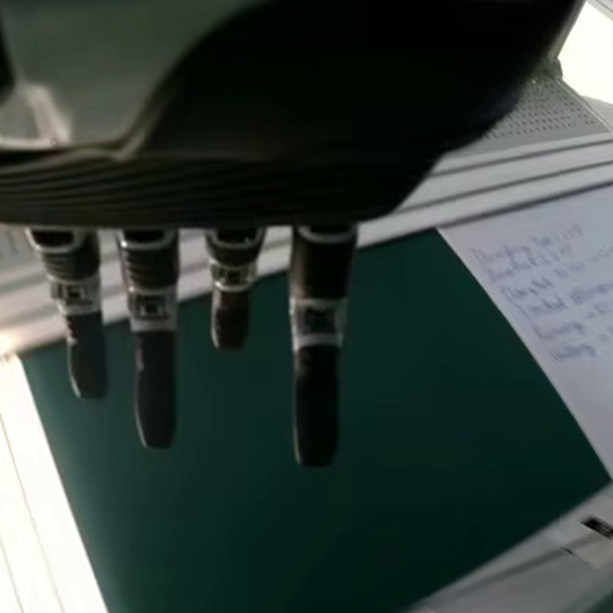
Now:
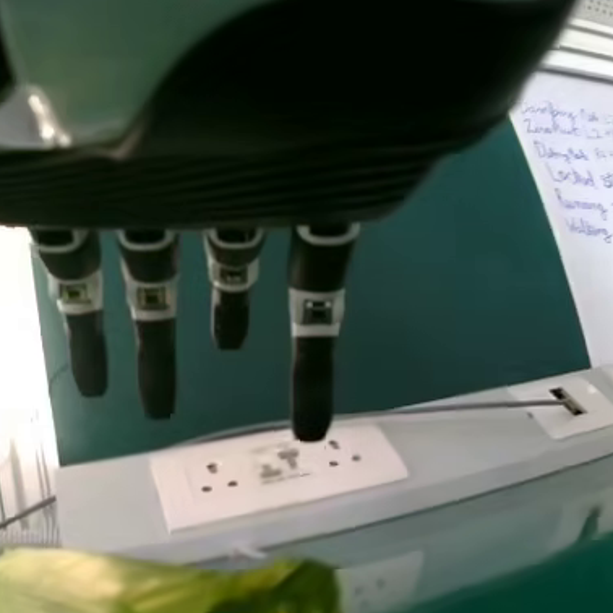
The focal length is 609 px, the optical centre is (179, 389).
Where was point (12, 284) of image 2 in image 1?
[67, 564]
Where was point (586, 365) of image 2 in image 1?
[606, 481]
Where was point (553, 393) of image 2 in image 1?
[588, 525]
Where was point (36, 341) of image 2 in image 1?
out of view
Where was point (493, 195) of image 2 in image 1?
[478, 355]
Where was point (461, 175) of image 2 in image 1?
[444, 347]
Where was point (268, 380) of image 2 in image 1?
[325, 596]
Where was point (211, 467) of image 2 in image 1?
out of view
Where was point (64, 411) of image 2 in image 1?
out of view
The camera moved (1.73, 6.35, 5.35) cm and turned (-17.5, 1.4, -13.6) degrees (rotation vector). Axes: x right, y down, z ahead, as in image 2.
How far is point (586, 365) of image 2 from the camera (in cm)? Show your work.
Match in image 1: (606, 481)
Lens distortion: too large to triangulate
Depth ≈ 66.9 cm
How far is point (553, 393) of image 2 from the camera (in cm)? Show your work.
Match in image 1: (588, 525)
Lens distortion: too large to triangulate
Depth ≈ 59.5 cm
